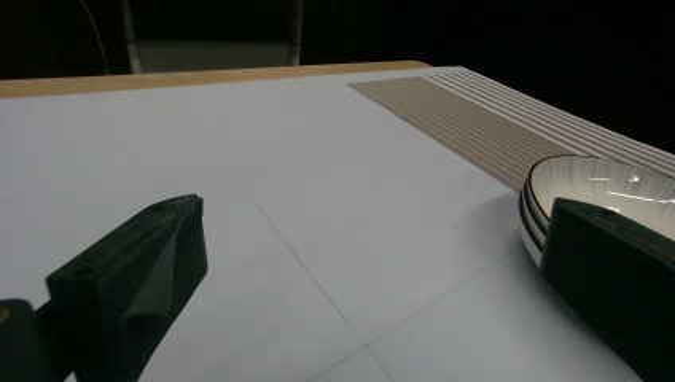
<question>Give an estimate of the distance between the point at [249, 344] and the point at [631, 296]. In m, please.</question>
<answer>0.15</answer>
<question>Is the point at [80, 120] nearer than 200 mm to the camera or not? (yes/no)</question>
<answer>no</answer>
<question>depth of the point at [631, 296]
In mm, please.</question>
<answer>68</answer>
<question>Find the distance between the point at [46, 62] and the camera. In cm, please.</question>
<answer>127</answer>
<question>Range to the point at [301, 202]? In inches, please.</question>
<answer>10</answer>
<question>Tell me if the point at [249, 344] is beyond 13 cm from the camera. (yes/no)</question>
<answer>yes</answer>
